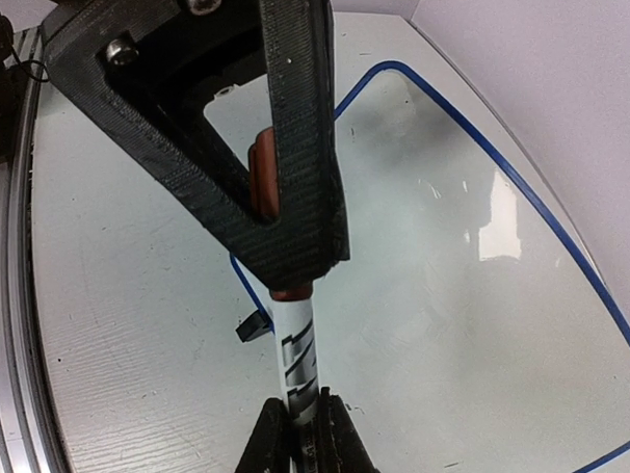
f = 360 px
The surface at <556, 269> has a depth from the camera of 16.7 cm.
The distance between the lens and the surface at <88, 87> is 6.4 cm.
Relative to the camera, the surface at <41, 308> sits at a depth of 26.0 cm.
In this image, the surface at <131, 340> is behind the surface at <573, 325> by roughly 11.0 cm.
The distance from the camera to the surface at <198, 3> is 5.9 cm.
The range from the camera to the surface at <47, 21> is 5.8 cm.
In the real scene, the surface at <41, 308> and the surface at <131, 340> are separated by 9.9 cm, point to point.
